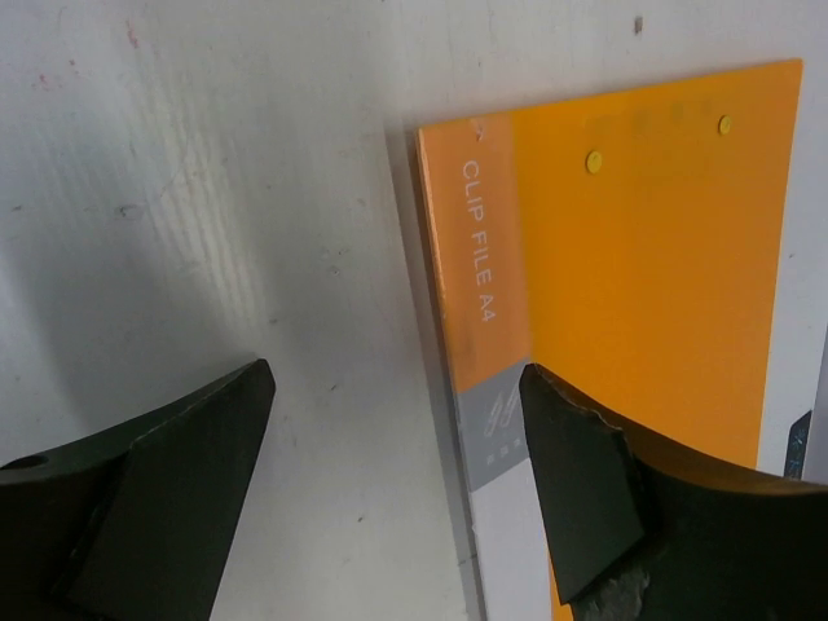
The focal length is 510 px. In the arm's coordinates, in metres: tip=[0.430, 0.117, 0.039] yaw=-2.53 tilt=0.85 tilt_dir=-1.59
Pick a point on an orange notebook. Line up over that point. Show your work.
Orange notebook: pixel (604, 227)
Where the gripper would land: (360, 356)
Gap right in the picture: about 0.099 m
Gap up in the picture: about 0.040 m
Picture right, in the arm's axes = (cos(yaw), sin(yaw)) = (cos(-2.53), sin(-2.53)) = (-0.819, -0.574)
Picture up, in the arm's axes = (-sin(yaw), cos(yaw)) = (0.574, -0.819)
Move = gap right * picture right + gap up * picture up = 0.099 * (-0.819, -0.574) + 0.040 * (0.574, -0.819) = (-0.058, -0.090) m
Target = tip + move = (0.430, 0.117) + (-0.058, -0.090) = (0.372, 0.027) m
Length of the move = sqrt((-0.058)^2 + (-0.090)^2) = 0.107 m
Already lined up (within 0.02 m)? 0.107 >= 0.02, so no
